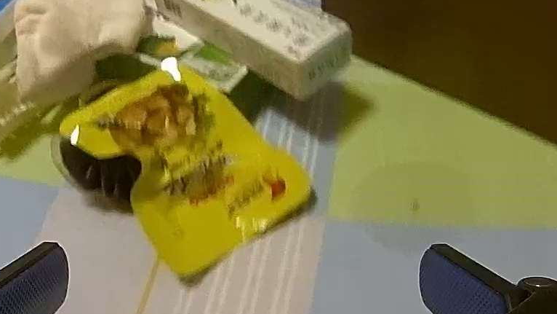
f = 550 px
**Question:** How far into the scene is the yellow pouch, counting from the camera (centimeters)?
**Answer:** 26 cm

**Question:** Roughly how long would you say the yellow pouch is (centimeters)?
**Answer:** 10 cm

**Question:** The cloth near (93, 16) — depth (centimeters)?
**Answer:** 31 cm

